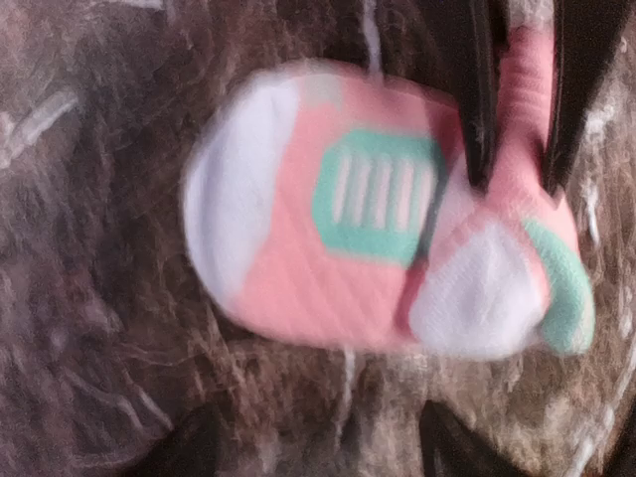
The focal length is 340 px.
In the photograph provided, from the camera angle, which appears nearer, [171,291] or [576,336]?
[576,336]

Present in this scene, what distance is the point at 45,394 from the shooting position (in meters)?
0.10

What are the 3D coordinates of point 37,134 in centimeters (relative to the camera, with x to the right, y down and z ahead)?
(-11.4, -4.4, 10.6)

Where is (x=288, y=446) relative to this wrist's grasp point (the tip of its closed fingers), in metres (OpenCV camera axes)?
(-0.010, 0.022, 0.018)

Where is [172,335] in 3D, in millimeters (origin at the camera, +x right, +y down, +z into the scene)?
(-48, 33, 109)

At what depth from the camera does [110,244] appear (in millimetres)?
108

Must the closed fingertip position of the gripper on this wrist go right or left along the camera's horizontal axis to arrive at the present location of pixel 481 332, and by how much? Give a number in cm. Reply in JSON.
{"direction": "right", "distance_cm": 4.6}

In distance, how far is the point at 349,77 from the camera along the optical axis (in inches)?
4.34

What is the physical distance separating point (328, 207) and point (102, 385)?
10.7 cm

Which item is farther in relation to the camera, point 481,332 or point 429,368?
point 429,368

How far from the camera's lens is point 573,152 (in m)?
0.07

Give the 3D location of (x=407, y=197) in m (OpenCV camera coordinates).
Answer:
(0.031, -0.013, 0.104)

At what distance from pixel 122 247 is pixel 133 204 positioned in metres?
0.02

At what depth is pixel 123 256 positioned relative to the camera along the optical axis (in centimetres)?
10.8

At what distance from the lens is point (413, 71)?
0.387ft

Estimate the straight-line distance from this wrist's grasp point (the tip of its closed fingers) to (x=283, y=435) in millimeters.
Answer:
28

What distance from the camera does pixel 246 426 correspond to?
0.11 metres

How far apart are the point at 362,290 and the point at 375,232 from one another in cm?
1.8

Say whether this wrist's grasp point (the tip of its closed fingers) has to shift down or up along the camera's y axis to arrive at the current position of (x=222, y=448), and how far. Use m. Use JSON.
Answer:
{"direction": "down", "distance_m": 0.024}

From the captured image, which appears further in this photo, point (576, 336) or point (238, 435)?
point (238, 435)

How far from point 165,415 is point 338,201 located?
99 millimetres

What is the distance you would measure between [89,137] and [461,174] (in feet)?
0.44

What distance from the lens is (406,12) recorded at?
0.390ft

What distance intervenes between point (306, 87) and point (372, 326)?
3.21 inches

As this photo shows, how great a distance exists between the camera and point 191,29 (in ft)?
0.37
